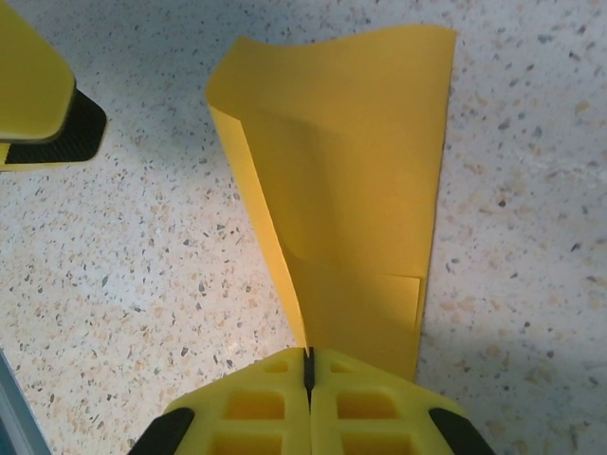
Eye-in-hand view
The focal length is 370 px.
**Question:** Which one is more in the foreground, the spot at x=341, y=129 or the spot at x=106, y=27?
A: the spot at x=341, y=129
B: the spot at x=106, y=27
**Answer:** A

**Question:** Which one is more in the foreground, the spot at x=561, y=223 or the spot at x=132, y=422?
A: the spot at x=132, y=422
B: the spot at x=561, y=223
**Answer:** B

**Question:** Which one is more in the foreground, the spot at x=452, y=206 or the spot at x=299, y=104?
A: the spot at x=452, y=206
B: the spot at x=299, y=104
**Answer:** A

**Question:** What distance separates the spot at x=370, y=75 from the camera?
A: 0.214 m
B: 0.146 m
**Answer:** B

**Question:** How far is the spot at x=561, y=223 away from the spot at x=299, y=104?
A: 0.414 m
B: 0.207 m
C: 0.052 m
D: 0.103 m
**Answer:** D

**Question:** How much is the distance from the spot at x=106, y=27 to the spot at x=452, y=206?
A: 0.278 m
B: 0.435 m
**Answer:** A

